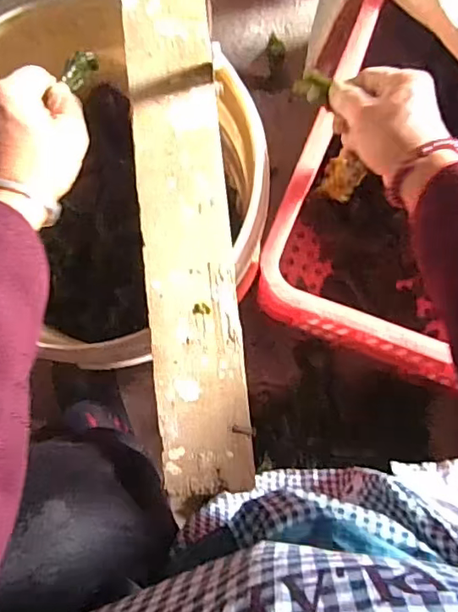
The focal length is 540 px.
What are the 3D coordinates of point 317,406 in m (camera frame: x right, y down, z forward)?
(0.122, 0.143, 0.772)

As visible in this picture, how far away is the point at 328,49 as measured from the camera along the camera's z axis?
60.5 cm

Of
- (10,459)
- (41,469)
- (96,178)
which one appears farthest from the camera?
(96,178)

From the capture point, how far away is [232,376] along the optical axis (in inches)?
14.51

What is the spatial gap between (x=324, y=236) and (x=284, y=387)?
0.734 feet

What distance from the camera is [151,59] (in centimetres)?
39.8

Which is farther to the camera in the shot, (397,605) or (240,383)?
(240,383)

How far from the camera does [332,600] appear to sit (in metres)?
0.159

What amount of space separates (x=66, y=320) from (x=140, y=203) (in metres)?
0.255

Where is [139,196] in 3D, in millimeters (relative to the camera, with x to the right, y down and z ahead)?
(-66, -78, 385)

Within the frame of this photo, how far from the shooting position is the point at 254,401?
0.765m

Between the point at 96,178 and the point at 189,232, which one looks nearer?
the point at 189,232

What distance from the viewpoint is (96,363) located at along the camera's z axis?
0.443m

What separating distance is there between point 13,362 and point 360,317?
1.028 ft

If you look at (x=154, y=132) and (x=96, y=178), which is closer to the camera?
(x=154, y=132)

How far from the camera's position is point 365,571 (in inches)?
6.69

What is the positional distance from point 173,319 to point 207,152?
12.3cm

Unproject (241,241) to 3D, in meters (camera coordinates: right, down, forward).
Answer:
(0.008, -0.050, 0.428)

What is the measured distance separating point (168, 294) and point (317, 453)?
0.455 m

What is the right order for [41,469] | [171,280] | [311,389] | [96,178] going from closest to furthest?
1. [41,469]
2. [171,280]
3. [96,178]
4. [311,389]

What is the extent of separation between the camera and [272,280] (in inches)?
19.85

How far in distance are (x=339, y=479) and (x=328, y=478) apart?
0.46 inches

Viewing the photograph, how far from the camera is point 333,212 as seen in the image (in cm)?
77.8
